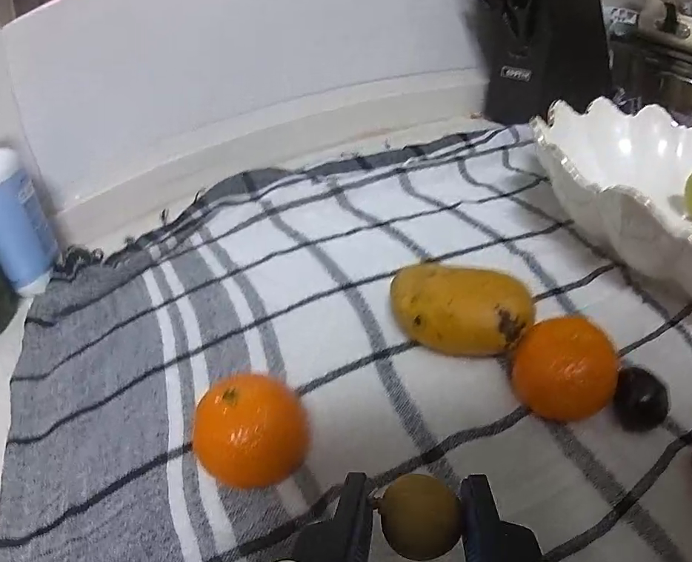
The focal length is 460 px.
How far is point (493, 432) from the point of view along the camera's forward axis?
0.568 ft

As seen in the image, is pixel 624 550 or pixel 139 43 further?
pixel 139 43

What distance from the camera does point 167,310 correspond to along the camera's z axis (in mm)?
283

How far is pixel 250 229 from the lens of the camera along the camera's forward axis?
35.1cm

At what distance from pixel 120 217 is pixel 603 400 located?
0.436m

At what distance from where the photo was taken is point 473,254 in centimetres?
28.2

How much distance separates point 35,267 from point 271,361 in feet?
0.899

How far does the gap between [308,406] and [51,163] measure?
371mm

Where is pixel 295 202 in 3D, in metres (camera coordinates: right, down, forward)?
(-0.042, -0.064, 0.367)

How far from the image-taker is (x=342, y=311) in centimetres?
25.3

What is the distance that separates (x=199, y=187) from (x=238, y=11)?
185mm

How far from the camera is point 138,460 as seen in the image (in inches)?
7.45

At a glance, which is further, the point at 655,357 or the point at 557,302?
the point at 557,302

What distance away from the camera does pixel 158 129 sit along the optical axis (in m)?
0.414

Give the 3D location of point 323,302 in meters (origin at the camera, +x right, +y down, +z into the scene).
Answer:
(-0.013, 0.012, 0.262)

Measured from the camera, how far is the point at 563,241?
0.935ft

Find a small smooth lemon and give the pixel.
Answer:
[421, 515]

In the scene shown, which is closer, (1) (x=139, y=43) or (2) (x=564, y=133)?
(2) (x=564, y=133)
